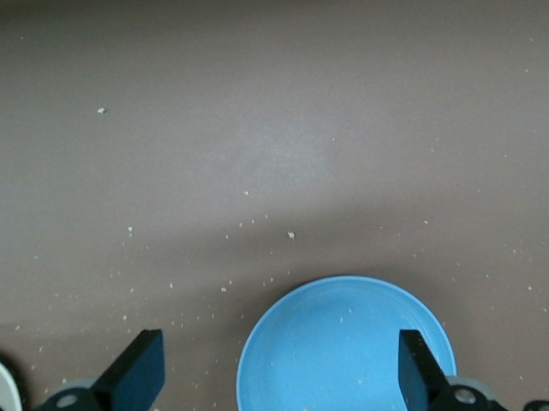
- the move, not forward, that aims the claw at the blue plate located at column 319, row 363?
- right: 2.0 cm, down: 12.1 cm
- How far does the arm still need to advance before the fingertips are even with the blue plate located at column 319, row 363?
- 19.8 cm
